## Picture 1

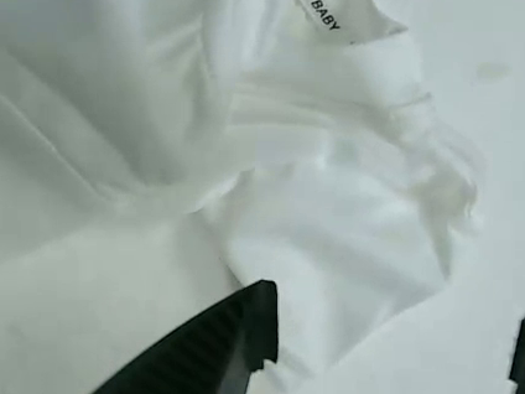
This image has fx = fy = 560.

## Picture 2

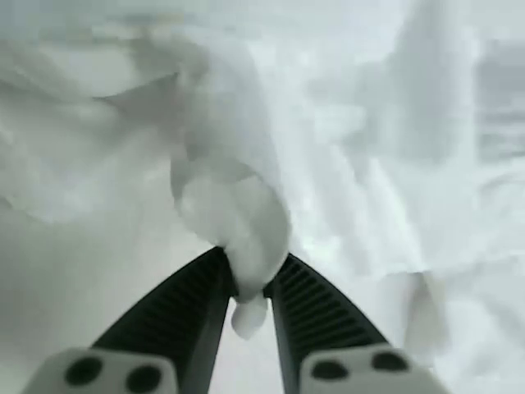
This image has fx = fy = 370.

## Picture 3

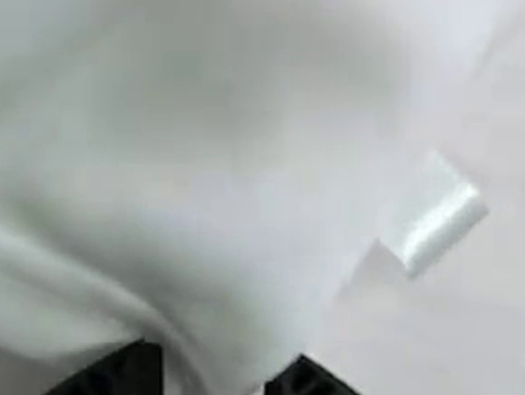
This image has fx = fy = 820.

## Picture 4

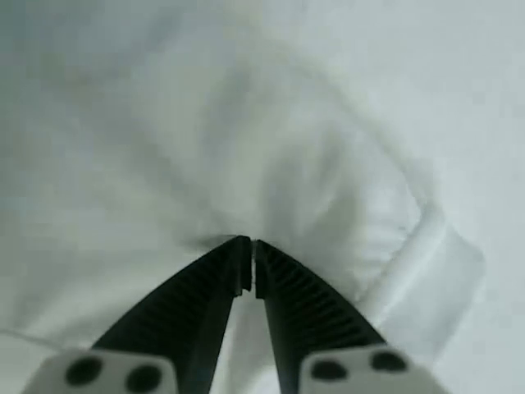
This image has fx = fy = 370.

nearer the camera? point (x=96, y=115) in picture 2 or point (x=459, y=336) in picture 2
point (x=96, y=115) in picture 2
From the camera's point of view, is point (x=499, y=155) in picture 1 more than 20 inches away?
no
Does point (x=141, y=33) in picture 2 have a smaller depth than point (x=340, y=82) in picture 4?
no
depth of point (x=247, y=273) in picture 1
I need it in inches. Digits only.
8.3
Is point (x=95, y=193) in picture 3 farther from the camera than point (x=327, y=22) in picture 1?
no
